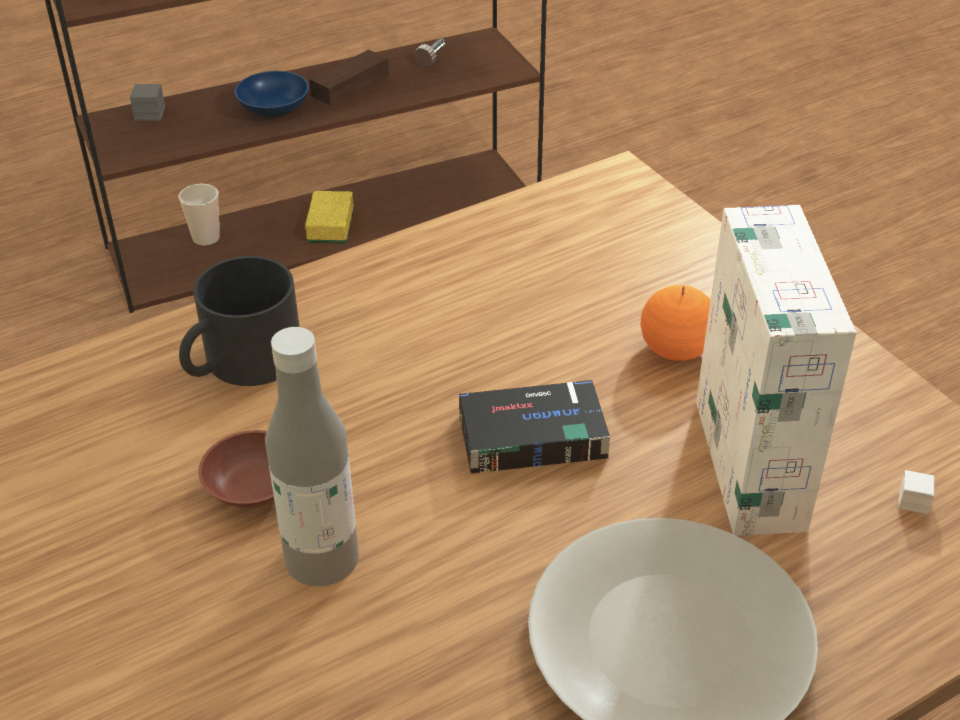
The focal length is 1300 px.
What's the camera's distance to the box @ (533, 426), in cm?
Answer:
112.5
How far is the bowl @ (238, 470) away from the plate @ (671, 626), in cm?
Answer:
39.3
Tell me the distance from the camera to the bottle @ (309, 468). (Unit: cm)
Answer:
94.2
